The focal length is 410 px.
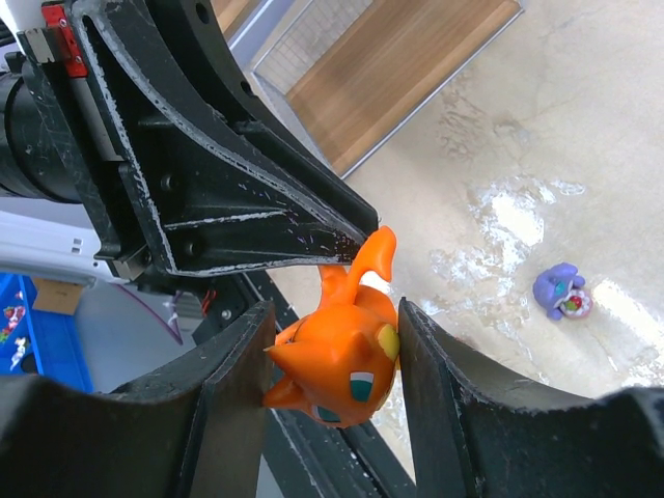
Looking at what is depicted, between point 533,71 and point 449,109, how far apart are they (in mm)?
98

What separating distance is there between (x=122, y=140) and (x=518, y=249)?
0.384m

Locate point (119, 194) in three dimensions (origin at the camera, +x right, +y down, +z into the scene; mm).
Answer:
(-84, -23, 155)

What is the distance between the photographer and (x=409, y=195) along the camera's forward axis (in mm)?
501

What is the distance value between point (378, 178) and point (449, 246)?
135mm

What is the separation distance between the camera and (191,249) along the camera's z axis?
168mm

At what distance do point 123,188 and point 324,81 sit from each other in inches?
19.81

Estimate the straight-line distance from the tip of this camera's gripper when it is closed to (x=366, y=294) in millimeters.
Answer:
13

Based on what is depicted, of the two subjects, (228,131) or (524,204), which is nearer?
(228,131)

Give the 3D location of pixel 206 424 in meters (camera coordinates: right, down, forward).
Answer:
(-0.022, 0.028, 0.067)

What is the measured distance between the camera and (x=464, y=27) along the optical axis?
0.494 metres

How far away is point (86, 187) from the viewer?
0.478 ft

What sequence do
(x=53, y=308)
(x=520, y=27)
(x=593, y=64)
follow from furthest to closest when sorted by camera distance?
(x=53, y=308)
(x=520, y=27)
(x=593, y=64)

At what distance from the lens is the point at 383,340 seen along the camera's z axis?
131 mm

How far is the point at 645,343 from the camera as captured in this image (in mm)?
349

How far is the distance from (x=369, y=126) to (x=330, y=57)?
0.148 metres

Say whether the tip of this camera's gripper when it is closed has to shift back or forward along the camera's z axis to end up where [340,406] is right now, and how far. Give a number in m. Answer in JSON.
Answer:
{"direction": "back", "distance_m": 0.026}

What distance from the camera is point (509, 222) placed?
0.431m

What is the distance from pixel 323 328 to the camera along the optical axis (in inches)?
5.10

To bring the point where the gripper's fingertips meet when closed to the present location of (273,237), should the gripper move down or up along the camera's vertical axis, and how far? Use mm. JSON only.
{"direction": "up", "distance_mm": 25}

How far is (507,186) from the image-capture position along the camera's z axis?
44.0 cm

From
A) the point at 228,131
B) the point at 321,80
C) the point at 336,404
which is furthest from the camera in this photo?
the point at 321,80

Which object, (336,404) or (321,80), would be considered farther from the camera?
(321,80)

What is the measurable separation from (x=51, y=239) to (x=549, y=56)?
1.928 ft

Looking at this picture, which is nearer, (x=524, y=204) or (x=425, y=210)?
(x=524, y=204)

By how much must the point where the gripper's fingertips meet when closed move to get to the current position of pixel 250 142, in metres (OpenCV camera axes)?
(-0.032, -0.059, 0.000)

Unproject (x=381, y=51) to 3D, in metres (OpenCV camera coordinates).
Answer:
(0.056, -0.278, 0.554)
